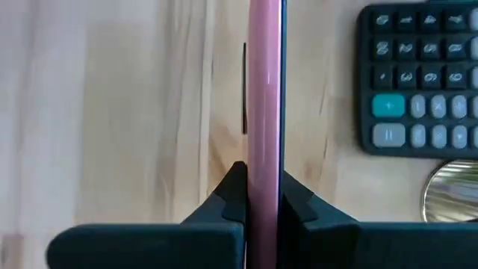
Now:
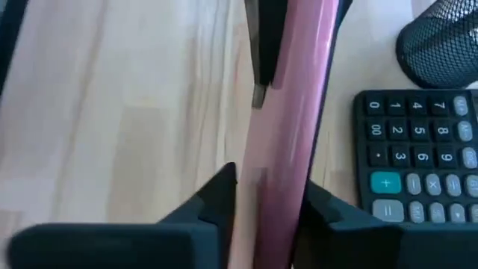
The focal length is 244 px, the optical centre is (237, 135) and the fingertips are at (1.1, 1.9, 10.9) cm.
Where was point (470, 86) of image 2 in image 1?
out of view
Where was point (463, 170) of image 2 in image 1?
[471, 91]
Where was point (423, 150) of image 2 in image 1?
[431, 70]
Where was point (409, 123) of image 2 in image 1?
[419, 41]
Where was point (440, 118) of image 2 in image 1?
[452, 34]
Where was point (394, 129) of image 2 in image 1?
[402, 48]
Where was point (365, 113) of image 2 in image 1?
[371, 30]
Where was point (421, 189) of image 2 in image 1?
[425, 111]
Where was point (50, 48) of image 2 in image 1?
out of view
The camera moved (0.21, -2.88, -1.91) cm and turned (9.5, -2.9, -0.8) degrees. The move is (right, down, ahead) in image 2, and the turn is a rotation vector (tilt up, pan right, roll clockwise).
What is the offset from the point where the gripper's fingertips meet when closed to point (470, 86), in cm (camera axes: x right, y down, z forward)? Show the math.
Match in image 1: out of view, so can't triangulate
Depth by eye ≈ 21.7 cm
Right of the camera ≈ 20.9 cm
Down from the camera ≈ -4.4 cm
Offset = (right, down, depth) − fingertips = (20.9, -4.4, 21.7) − (1.1, 1.9, 10.9) = (19.8, -6.3, 10.8) cm
Between the fingers? no
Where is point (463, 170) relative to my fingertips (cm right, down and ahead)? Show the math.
Match in image 1: (471, 91)
Lens distortion: small
Without the rotation = (471, 91) rotated by (-9.5, 2.9, 0.8) degrees = (492, 134)
Disparity in y = 134 − 170 = -36 px
Pixels from centre = 134 − 135 = -1 px
Depth = (focal length × move down − pixels from centre × move ahead) / disparity = (244 × (-2.88) − (-1) × (-1.91)) / (-36) = (-702.72 − 1.91) / (-36) = -704.63 / (-36) = 19.6 cm
Right of the camera ≈ 18.4 cm
Down from the camera ≈ 2.9 cm
Offset = (right, down, depth) − fingertips = (18.4, 2.9, 19.6) − (1.1, 1.9, 10.9) = (17.3, 1.0, 8.7) cm
Between the fingers? no
